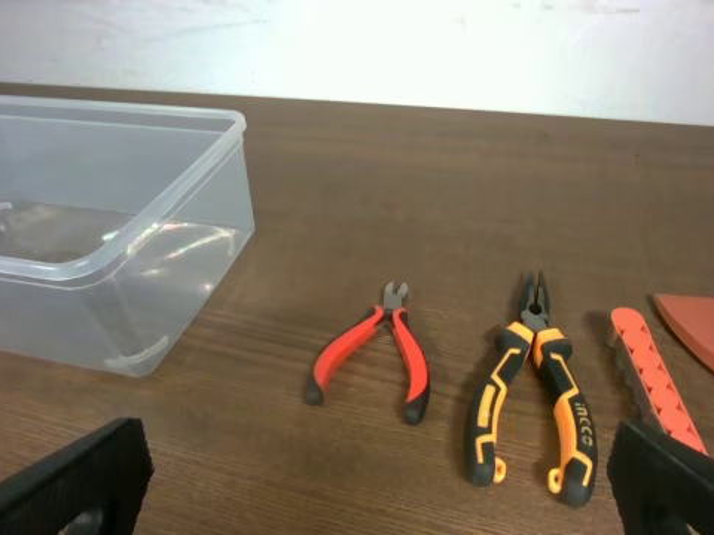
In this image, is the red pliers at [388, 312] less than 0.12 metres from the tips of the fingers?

No.

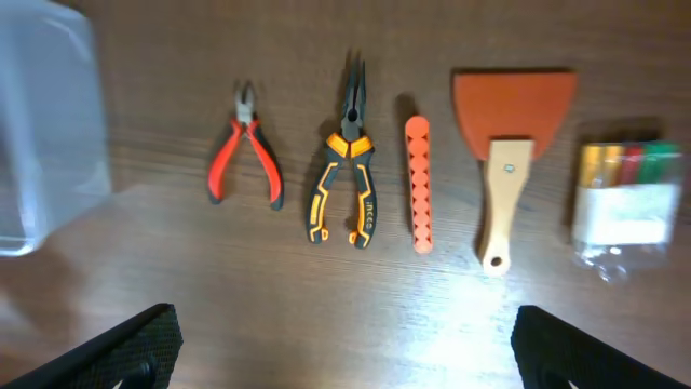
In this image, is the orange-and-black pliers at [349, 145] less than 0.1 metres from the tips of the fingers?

No.

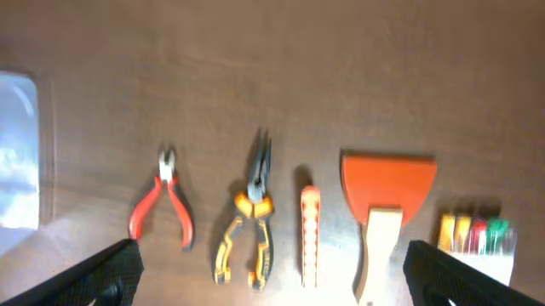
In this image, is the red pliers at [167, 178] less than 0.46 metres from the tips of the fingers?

Yes.

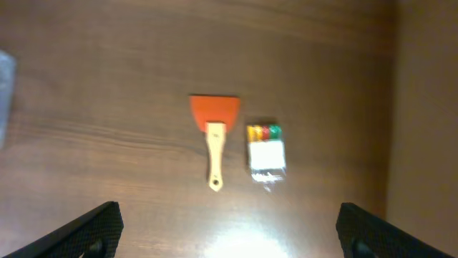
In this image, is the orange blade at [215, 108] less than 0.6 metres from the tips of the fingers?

Yes.

